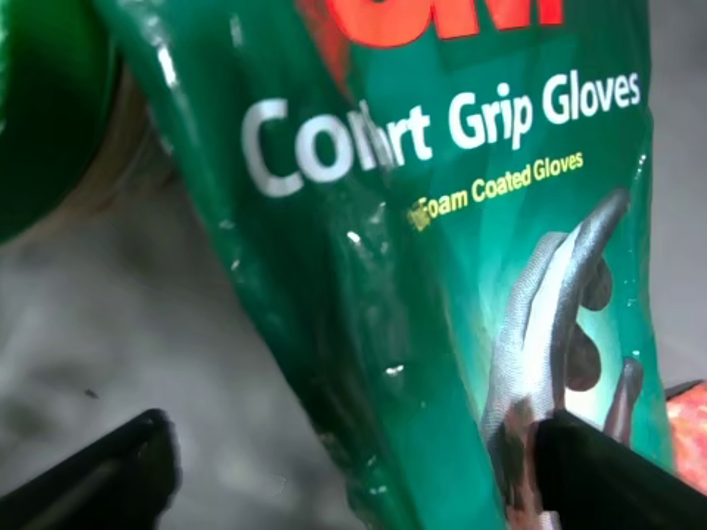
Q: how far sideways is the green glove packet at (x=477, y=296) from the tool tip
A: right 2.3 cm
Q: How far does the arm still need to advance before the fingertips are even with the green glove packet at (x=477, y=296)?
A: 0.8 cm
Q: In the hand cam, gripper up or down to aim squarely at the green glove packet at (x=477, y=296)?
A: up
